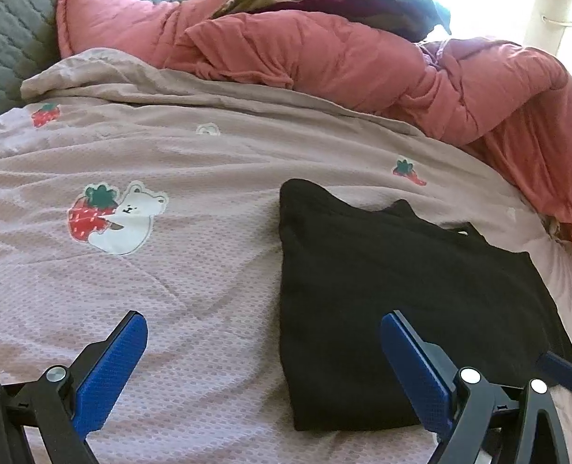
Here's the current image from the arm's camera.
Compute the depth of the surface at (45, 109) in camera coordinates. Answer in millimetres. Leave out the unit. 309
Depth estimate for the surface at (385, 381), please. Answer in millimetres. Leave out the unit. 164
Compute the depth of the surface at (406, 289) in camera coordinates. Answer in millimetres. Leave out the unit. 235
Now determine: the surface at (44, 361) or the surface at (433, 264), which is farther from the camera? surface at (433, 264)
Taking 50 mm as the threshold, is the surface at (173, 424) beyond it from the camera? Write 1 for yes and 0 for no. 1
what is distance of the surface at (241, 344) to the camera
Answer in millimetres. Leave out the unit. 183
Based on this photo, what's the distance between the surface at (406, 289) and the surface at (241, 344)? Answer in millimetres. Leave out the unit. 148
